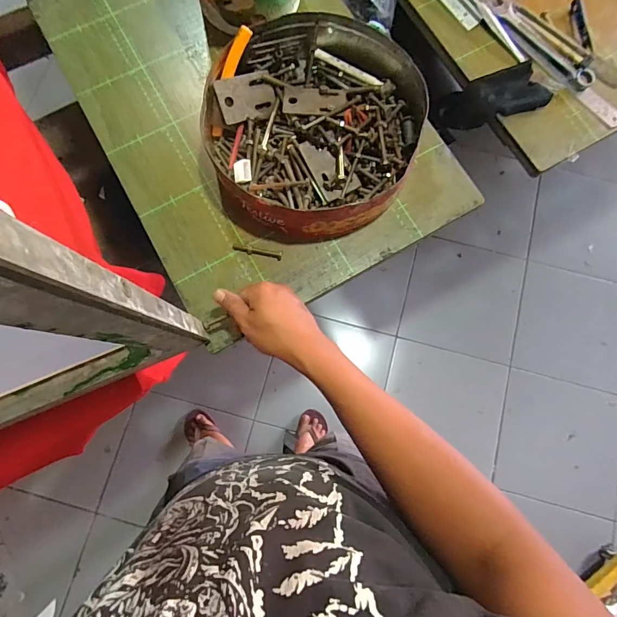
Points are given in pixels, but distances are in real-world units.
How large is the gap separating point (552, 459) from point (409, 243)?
1252 millimetres

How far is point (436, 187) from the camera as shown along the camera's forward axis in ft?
1.72

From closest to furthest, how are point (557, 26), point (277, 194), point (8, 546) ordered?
point (277, 194) < point (557, 26) < point (8, 546)

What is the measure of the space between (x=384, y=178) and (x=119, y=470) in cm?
127.5

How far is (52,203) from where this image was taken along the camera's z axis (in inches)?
20.11

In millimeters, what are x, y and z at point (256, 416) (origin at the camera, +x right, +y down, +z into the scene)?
(-174, 361, 1344)

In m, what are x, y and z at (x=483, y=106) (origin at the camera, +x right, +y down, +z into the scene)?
(0.243, -0.281, 0.561)

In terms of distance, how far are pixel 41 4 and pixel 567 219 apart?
1593 millimetres

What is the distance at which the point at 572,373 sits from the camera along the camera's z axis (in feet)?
4.79

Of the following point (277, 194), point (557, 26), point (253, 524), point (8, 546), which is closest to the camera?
point (253, 524)

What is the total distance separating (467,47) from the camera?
572 mm

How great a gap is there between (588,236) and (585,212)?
0.09 metres

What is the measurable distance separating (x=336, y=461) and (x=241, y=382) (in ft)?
2.89

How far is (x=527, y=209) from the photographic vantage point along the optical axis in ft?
4.71

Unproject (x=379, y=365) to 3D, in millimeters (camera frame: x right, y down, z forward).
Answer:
(247, 198, 1399)

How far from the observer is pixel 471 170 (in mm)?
1423

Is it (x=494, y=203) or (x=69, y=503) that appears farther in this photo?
(x=494, y=203)

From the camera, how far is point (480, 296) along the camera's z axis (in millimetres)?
1448

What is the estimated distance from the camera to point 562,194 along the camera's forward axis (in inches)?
57.50

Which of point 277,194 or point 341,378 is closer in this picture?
point 341,378

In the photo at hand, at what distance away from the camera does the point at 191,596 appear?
22.9cm

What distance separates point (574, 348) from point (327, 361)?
4.711 ft
